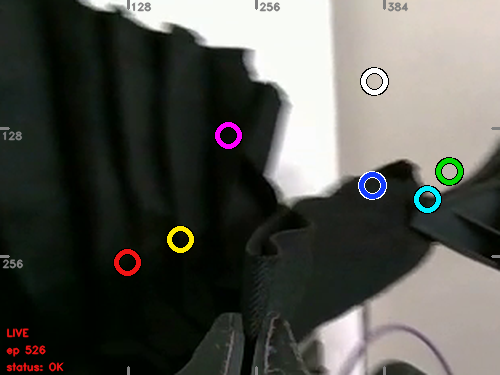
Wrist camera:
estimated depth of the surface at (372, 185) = 0.425 m
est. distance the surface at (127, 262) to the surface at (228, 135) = 0.140 m
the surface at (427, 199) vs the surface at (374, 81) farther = The surface at (374, 81)
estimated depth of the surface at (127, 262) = 0.359 m
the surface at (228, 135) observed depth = 0.462 m
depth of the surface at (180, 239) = 0.406 m
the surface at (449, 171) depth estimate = 0.841 m
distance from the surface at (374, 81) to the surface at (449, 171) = 0.158 m
